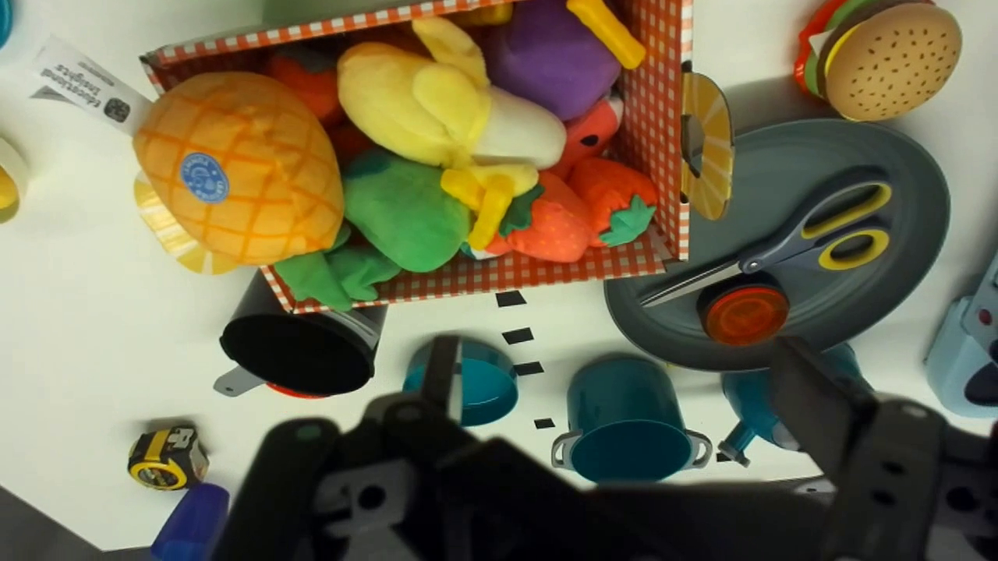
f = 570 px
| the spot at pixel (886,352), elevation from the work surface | 0 cm. |
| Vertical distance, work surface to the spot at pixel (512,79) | 7 cm. |
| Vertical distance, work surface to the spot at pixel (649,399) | 6 cm. |
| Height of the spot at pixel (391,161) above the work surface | 10 cm. |
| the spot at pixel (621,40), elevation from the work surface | 7 cm. |
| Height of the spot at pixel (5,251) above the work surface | 0 cm. |
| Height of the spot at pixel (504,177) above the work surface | 11 cm. |
